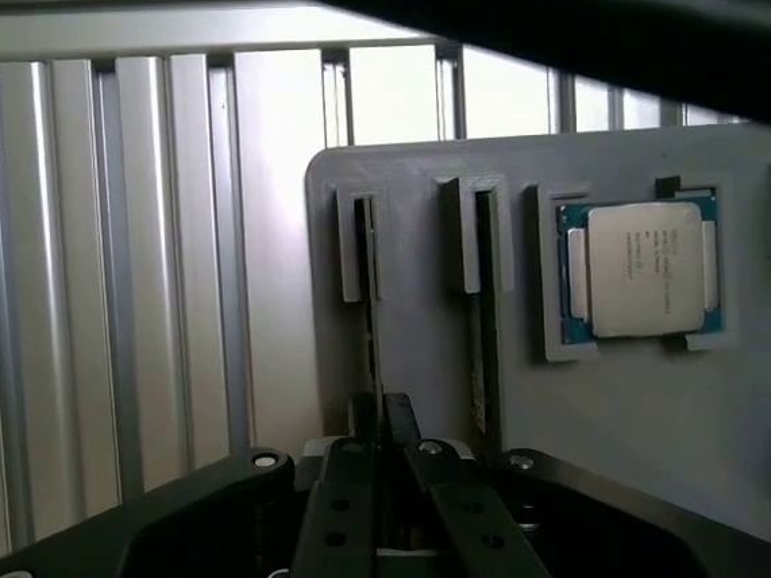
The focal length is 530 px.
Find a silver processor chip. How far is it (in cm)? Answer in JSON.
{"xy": [646, 278], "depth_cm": 16.7}
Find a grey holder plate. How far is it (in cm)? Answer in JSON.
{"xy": [667, 419], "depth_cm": 18.3}
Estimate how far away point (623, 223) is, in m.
0.166
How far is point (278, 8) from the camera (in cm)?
18.3
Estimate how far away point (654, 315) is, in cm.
16.8
